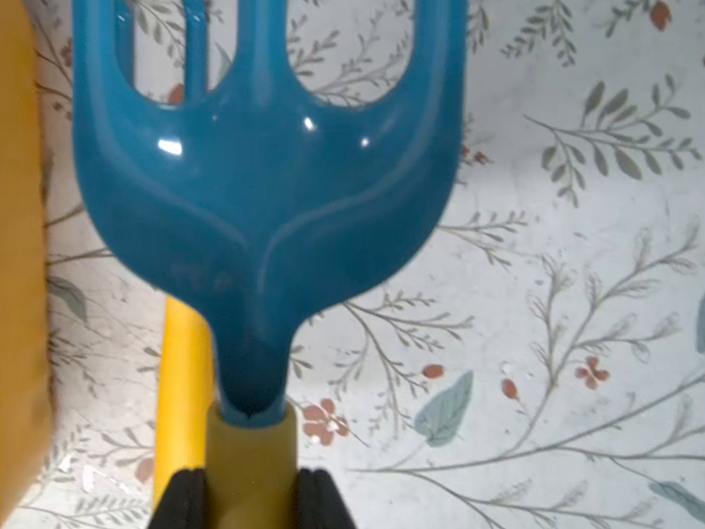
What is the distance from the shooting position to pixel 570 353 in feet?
0.757

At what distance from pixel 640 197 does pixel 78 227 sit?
0.238 metres

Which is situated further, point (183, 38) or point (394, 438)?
point (394, 438)

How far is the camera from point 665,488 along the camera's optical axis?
9.48 inches

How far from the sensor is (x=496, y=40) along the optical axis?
0.215 metres

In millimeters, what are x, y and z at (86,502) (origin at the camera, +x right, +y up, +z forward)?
(-120, -100, 212)

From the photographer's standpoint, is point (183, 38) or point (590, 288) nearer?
point (183, 38)

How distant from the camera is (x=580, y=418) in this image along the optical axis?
0.767ft

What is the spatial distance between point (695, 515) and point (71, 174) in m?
0.295

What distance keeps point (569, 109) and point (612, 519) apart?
16.0cm

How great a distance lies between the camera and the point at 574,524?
23.8 centimetres

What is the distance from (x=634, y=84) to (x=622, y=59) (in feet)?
0.035

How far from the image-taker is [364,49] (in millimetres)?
208

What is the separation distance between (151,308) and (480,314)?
141 mm

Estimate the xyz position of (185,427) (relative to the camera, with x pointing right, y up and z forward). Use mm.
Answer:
(-68, -60, 194)

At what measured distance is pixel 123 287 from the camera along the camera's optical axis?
20.5cm

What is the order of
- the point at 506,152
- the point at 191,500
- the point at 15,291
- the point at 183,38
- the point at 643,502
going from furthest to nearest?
the point at 643,502 → the point at 506,152 → the point at 183,38 → the point at 15,291 → the point at 191,500

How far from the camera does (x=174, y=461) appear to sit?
194mm

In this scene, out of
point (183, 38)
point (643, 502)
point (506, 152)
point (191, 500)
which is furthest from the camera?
point (643, 502)

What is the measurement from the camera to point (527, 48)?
0.217 m

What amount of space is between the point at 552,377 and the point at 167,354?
16.0 cm

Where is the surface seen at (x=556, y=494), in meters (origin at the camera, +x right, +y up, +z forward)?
(0.081, -0.088, 0.236)
